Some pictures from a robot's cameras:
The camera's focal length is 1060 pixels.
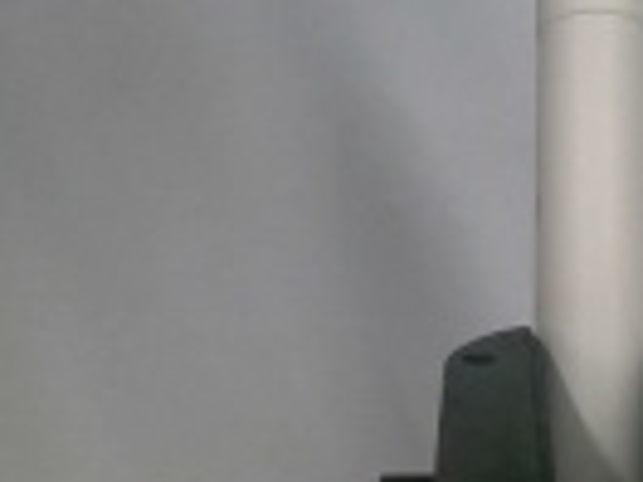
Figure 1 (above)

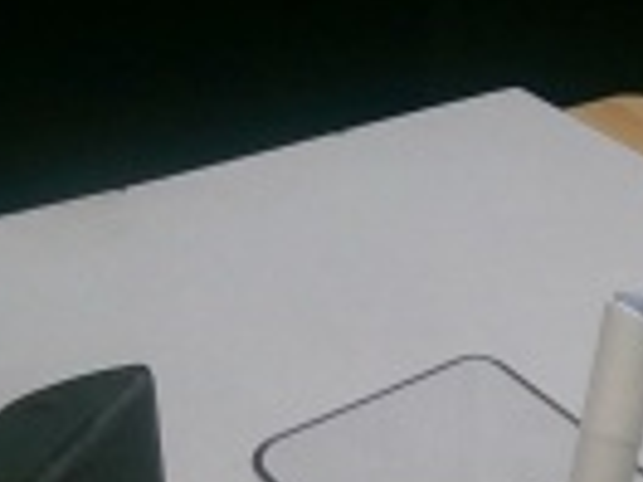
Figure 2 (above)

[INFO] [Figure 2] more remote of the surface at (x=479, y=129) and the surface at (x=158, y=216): the surface at (x=479, y=129)
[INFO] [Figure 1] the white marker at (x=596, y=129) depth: 92mm
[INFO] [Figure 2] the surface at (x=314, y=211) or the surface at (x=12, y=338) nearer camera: the surface at (x=12, y=338)
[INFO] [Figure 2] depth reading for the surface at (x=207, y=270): 490mm
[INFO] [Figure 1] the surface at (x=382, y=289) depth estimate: 172mm
